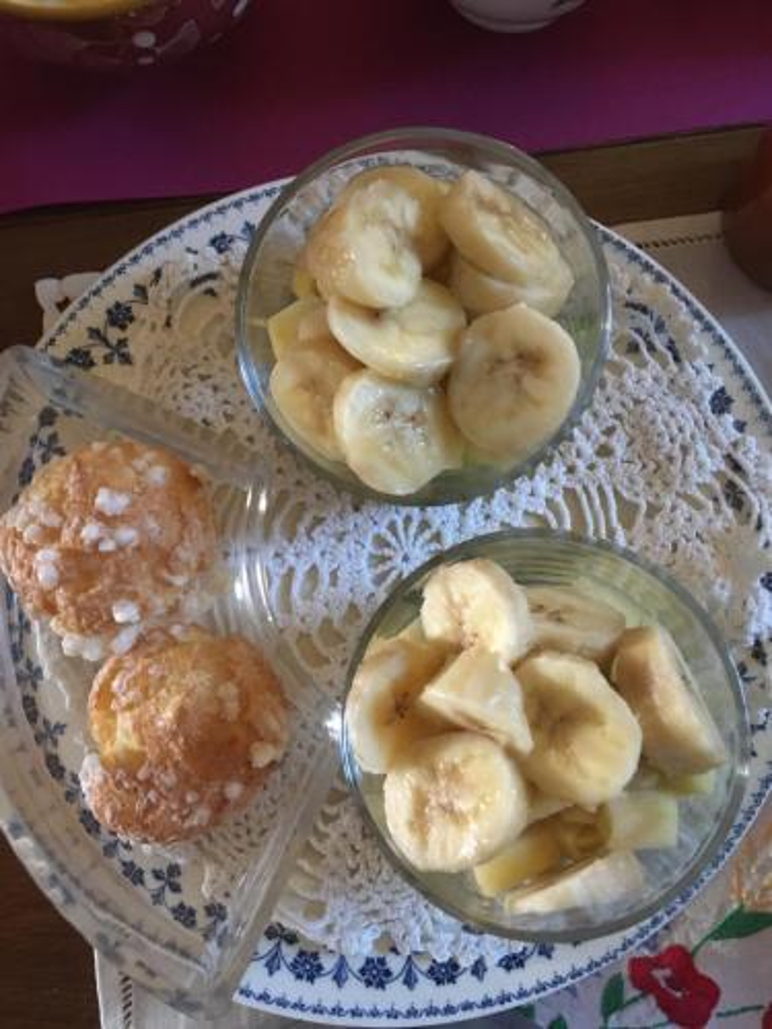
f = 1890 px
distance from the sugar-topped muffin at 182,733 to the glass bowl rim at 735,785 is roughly 13.0cm
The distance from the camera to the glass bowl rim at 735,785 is 42.4cm.
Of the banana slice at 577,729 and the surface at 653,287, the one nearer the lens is the banana slice at 577,729.
